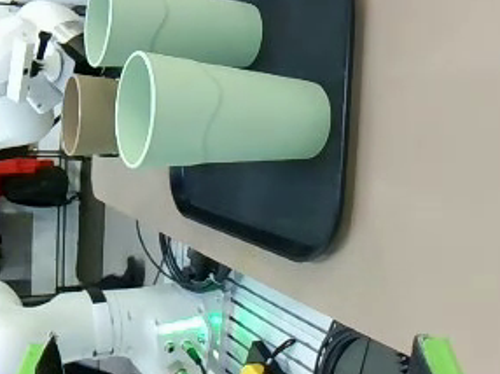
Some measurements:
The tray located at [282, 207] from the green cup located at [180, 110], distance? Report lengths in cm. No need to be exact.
Approximately 18 cm.

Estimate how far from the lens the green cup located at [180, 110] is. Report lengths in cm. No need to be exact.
Approximately 44 cm.

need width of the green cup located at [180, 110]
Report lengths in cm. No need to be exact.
Approximately 7 cm.

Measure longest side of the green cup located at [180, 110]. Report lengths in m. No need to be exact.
Approximately 0.17 m.

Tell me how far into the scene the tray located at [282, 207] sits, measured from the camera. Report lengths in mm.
Approximately 575 mm.

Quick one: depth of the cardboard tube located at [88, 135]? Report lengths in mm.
Approximately 638 mm.

